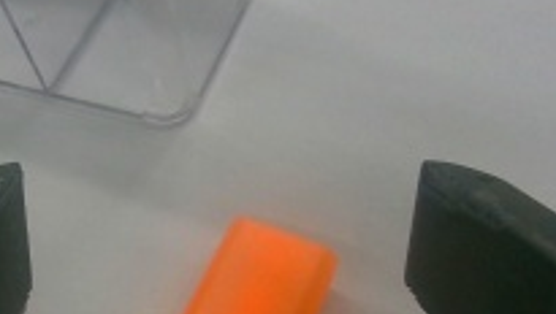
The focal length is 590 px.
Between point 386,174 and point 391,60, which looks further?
point 391,60

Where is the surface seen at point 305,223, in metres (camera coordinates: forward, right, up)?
(0.143, 0.006, -0.016)

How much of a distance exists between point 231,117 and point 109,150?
3.4cm

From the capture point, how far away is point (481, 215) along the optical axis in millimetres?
88

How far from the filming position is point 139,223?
142mm

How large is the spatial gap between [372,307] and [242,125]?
58mm

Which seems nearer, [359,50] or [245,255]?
[245,255]

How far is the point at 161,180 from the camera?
0.15 metres

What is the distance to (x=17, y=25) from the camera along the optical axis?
0.14 m

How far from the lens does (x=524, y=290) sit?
80 millimetres

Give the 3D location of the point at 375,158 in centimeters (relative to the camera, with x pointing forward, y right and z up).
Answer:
(15.3, 2.4, -0.1)

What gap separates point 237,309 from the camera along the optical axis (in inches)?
4.48

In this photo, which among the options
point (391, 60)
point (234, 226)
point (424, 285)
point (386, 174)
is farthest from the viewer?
point (391, 60)

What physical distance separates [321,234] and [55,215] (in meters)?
0.07

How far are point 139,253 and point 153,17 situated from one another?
0.179 feet

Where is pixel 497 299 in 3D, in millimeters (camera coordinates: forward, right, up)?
(85, 29, -20)

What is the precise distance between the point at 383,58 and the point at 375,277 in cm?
6.7

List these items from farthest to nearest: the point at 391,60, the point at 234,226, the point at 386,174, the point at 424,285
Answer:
the point at 391,60 → the point at 386,174 → the point at 234,226 → the point at 424,285

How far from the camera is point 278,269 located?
0.12 m

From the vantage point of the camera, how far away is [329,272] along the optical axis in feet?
0.40

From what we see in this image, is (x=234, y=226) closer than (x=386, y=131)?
Yes

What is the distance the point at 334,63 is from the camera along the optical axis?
0.564 feet
